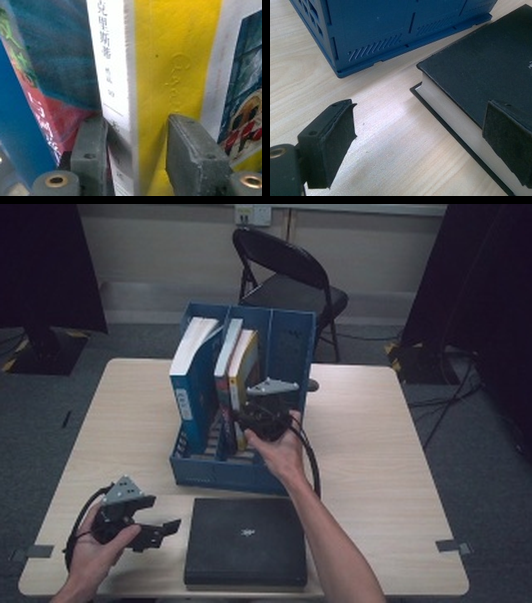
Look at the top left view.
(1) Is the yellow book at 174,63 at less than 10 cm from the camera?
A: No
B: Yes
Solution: B
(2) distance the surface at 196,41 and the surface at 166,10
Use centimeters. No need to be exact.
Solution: 2 cm
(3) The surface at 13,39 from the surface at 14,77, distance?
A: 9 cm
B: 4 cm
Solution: A
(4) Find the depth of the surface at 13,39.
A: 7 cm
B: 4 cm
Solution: A
